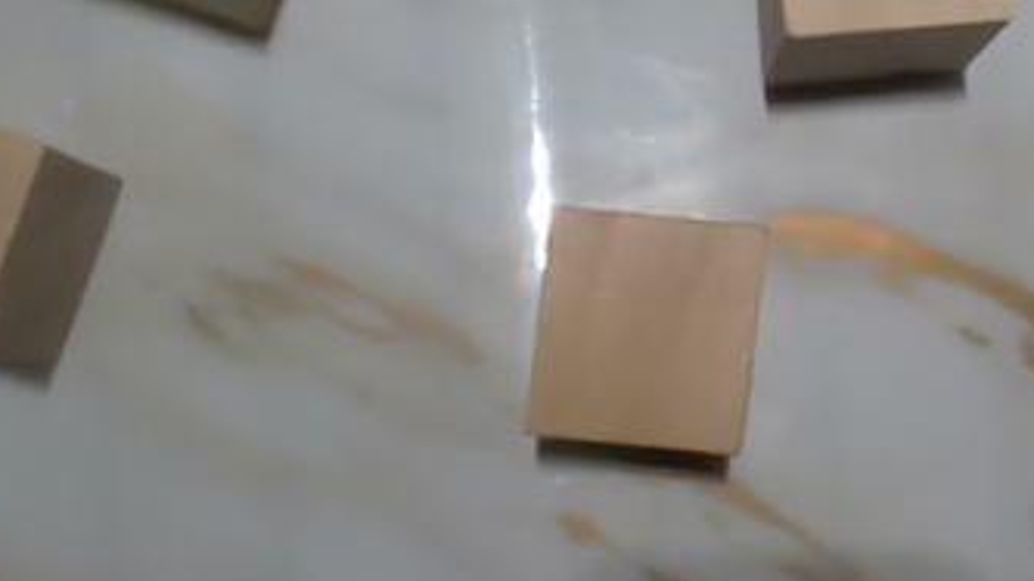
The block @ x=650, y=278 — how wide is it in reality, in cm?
4.6 centimetres
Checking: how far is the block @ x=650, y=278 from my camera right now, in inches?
11.8 inches
